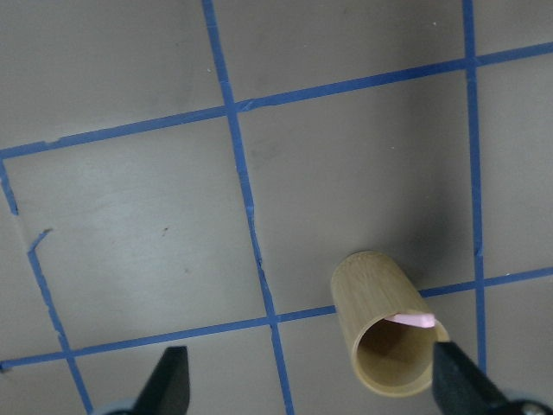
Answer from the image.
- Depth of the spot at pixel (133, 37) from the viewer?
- The spot at pixel (133, 37) sits about 377 millimetres away.
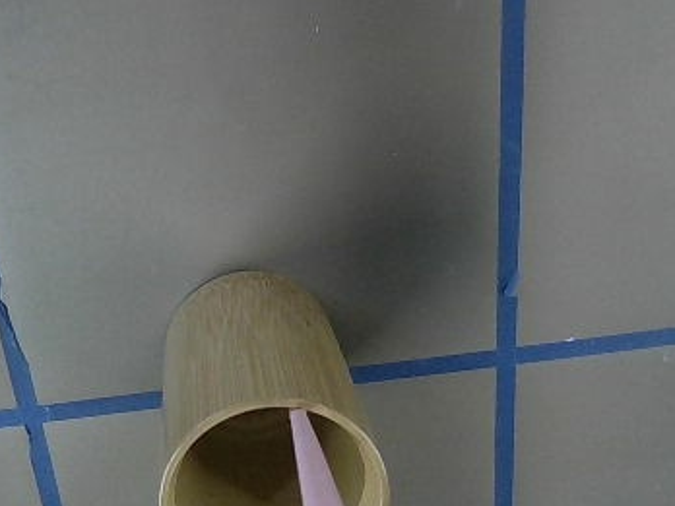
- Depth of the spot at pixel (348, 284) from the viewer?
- The spot at pixel (348, 284) sits about 427 millimetres away.
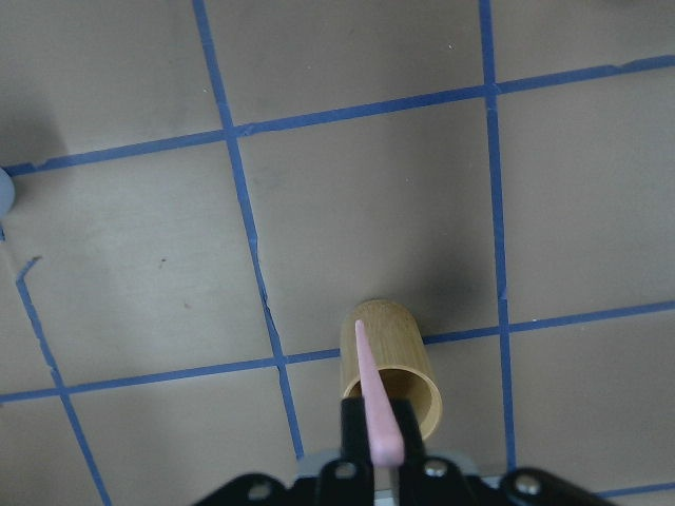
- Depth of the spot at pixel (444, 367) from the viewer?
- The spot at pixel (444, 367) sits about 523 millimetres away.
